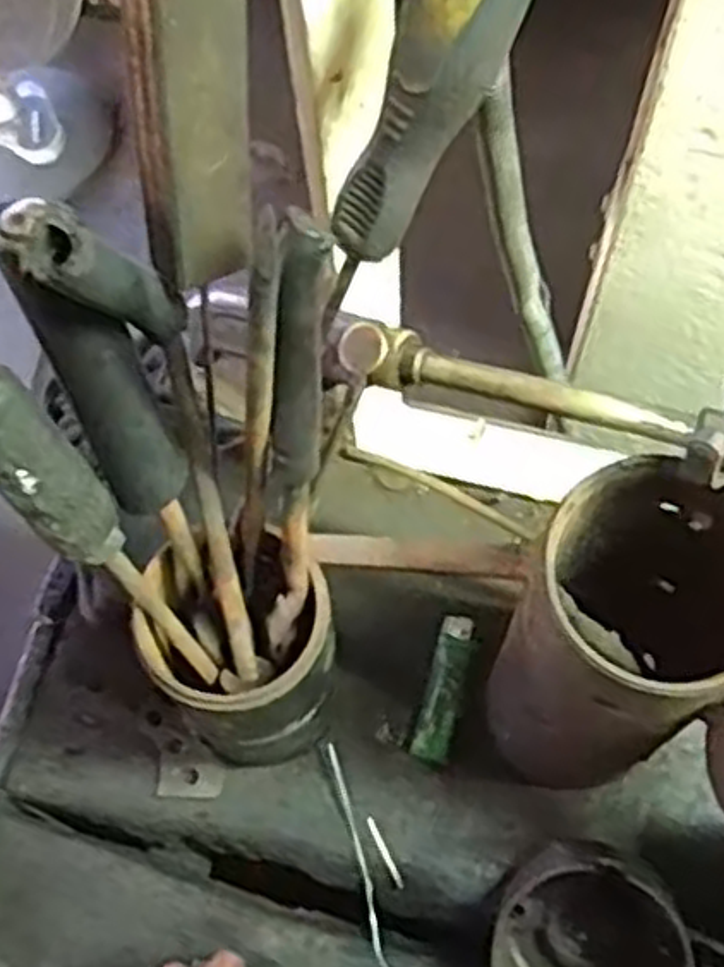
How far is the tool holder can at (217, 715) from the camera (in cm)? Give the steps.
Edge pixels: (162, 551), (308, 749)
Actual size ≈ 11.6 cm
Apparent size = sqrt((308 - 162)^2 + (749 - 551)^2) = 246 px
Focal length ≈ 1080 px
Depth = focal length * actual size / apparent size = 1080 * 11.6 / 246 = 50.9 cm
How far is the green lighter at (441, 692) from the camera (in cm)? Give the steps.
Edge pixels: (466, 616), (424, 765)
Actual size ≈ 8.4 cm
Apparent size = sqrt((466 - 424)^2 + (765 - 616)^2) = 155 px
Depth = focal length * actual size / apparent size = 1080 * 8.4 / 155 = 58.5 cm
